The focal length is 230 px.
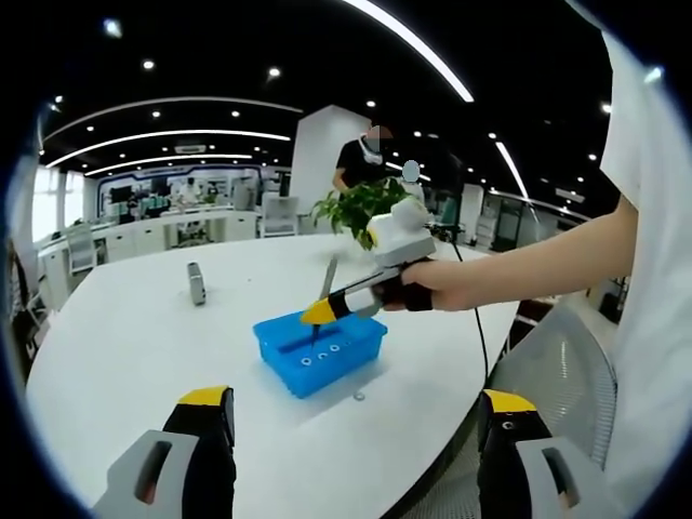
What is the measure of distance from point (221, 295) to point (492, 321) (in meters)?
0.673

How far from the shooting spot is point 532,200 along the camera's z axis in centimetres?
404.0

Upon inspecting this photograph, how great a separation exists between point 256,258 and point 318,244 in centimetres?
37.2

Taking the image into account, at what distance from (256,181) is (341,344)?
5591 millimetres

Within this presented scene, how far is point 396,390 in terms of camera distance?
0.283 meters

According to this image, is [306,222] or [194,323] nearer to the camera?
[194,323]

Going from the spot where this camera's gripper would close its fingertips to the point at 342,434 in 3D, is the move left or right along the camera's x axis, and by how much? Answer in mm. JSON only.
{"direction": "left", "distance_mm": 22}

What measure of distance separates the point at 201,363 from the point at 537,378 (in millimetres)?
478

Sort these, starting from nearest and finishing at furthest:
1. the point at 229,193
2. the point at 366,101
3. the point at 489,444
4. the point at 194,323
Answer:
the point at 489,444, the point at 194,323, the point at 366,101, the point at 229,193

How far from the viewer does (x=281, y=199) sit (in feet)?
8.794

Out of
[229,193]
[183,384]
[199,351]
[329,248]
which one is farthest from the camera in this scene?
[229,193]

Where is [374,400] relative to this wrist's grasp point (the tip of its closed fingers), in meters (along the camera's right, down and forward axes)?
(0.016, 0.093, 0.149)

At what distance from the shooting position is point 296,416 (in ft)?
0.735

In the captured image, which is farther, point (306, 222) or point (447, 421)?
point (306, 222)

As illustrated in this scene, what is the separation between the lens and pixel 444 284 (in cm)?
23.3

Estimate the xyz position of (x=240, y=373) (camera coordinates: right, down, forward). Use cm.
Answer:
(-16.5, 12.7, 26.8)

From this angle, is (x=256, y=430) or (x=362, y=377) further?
(x=362, y=377)

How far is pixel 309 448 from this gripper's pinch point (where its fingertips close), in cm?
14.5

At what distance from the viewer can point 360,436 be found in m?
0.210

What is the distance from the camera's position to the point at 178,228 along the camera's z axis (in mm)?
3136

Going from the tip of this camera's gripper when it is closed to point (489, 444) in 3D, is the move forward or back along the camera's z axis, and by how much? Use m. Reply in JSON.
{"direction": "back", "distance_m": 0.053}

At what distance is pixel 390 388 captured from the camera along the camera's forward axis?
0.287 m

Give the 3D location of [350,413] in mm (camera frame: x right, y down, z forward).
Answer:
(-10, 157, 241)

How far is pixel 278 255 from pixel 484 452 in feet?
2.854

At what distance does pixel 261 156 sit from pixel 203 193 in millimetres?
1620

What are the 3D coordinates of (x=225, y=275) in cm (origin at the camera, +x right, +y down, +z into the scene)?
(-39.7, -2.1, 59.3)

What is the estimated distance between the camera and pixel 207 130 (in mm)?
2992
